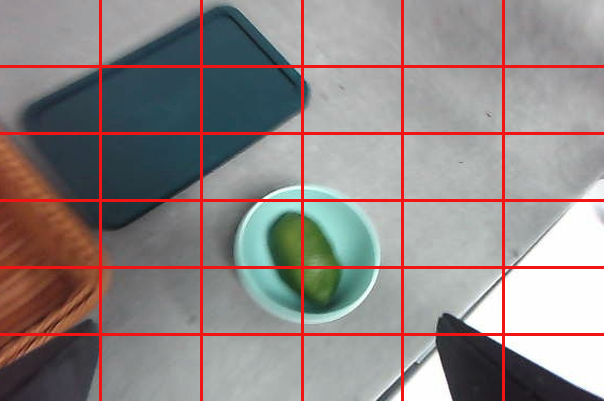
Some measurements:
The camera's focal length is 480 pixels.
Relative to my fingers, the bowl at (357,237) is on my right.
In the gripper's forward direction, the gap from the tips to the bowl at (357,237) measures 29.0 centimetres.
